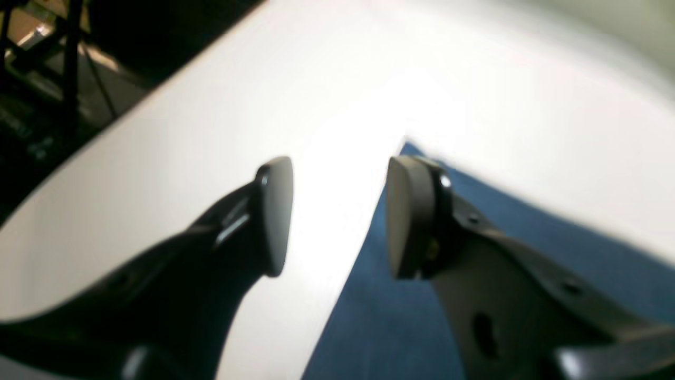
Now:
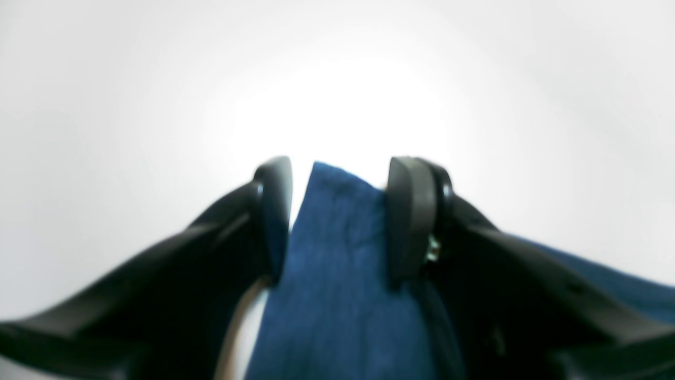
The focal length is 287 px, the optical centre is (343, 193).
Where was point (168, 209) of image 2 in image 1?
[352, 136]
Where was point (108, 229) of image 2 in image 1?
[332, 139]
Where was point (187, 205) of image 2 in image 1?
[359, 136]
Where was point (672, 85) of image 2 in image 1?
[557, 125]
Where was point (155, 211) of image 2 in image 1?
[348, 136]
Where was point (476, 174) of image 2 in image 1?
[467, 143]
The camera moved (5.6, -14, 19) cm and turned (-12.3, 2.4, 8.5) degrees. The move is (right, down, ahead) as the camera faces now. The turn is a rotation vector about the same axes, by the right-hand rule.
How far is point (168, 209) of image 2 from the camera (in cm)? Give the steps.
Same point in image 1: (352, 136)
Lens distortion: small
Corrected for the turn = (352, 136) rotated by (12.3, -2.4, -8.5) degrees = (326, 68)
Parallax in x = 326 - 168 = 158 px
Pixels from centre = 326 - 343 = -17 px
Depth = (focal length × move right - pixels from centre × move ahead) / parallax = (287 × 5.6 - (-17) × 19) / 158 = (1607.2 - (-323)) / 158 = 1930.2 / 158 = 12.2 cm
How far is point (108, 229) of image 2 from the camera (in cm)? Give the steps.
Same point in image 1: (332, 139)
Lens distortion: small
Corrected for the turn = (332, 139) rotated by (12.3, -2.4, -8.5) degrees = (306, 75)
Parallax in x = 306 - 108 = 198 px
Pixels from centre = 306 - 343 = -37 px
Depth = (focal length × move right - pixels from centre × move ahead) / parallax = (287 × 5.6 - (-37) × 19) / 198 = (1607.2 - (-703)) / 198 = 2310.2 / 198 = 11.7 cm
